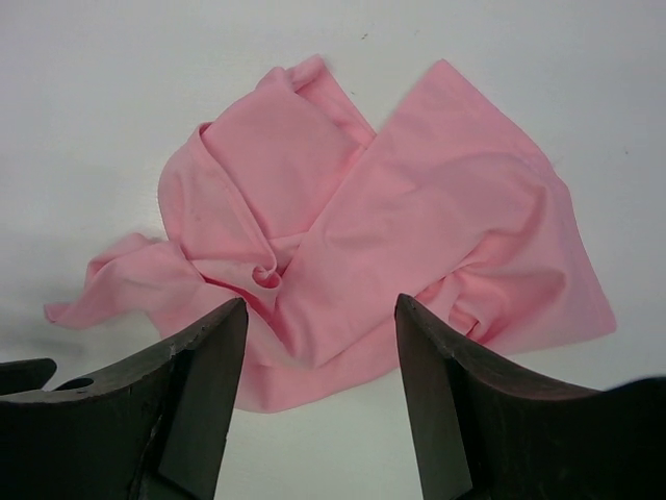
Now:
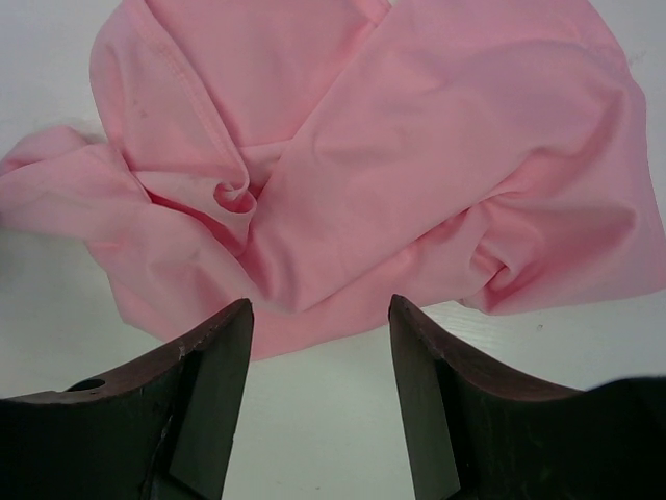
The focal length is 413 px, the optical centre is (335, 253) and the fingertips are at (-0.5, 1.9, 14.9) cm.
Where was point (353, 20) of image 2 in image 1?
[349, 145]
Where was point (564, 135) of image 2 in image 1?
[508, 220]
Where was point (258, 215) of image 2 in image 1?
[283, 289]
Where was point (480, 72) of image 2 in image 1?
[443, 177]
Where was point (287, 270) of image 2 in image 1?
[307, 332]
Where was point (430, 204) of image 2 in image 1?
[414, 275]
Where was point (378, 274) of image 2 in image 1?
[378, 333]
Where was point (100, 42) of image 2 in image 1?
[168, 170]
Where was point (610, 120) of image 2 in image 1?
[539, 207]
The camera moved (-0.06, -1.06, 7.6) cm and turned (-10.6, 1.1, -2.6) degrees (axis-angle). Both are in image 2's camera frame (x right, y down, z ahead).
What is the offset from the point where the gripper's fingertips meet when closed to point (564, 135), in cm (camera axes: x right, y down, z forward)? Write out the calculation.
Match in image 1: (508, 220)
Lens distortion: small
Corrected for the turn = (508, 220) rotated by (10.6, -1.1, 2.6) degrees = (507, 150)
Shift in x = 507 - 564 = -57 px
Pixels from centre = 507 - 335 = 172 px
Depth = (focal length · move right - pixels from centre · move ahead) / shift = (413 · (-0.06) - 172 · 7.6) / (-57) = (-24.78 - 1307.2) / (-57) = -1331.98 / (-57) = 23.4 cm
Right of the camera ≈ 13.2 cm
Down from the camera ≈ -6.7 cm
From the fingertips = (right, down, depth) - fingertips = (13.2, -6.7, 23.4) - (-0.5, 1.9, 14.9) = (13.7, -8.6, 8.5) cm
Would closing now pinch that exact spot? no
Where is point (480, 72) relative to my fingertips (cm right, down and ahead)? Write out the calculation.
Match in image 1: (443, 177)
Lens distortion: small
Corrected for the turn = (443, 177) rotated by (10.6, -1.1, 2.6) degrees = (445, 100)
Shift in x = 445 - 480 = -35 px
Pixels from centre = 445 - 335 = 110 px
Depth = (focal length · move right - pixels from centre · move ahead) / shift = (413 · (-0.06) - 110 · 7.6) / (-35) = (-24.78 - 836) / (-35) = -860.78 / (-35) = 24.6 cm
Right of the camera = (x - centre x) · depth / focal length = (480 - 335) · 24.6 / 413 = 8.6 cm
Down from the camera = (y - centre y) · depth / focal length = (72 - 253) · 24.6 / 413 = -10.8 cm
From the fingertips = (right, down, depth) - fingertips = (8.6, -10.8, 24.6) - (-0.5, 1.9, 14.9) = (9.1, -12.7, 9.7) cm
Would closing now pinch that exact spot? no
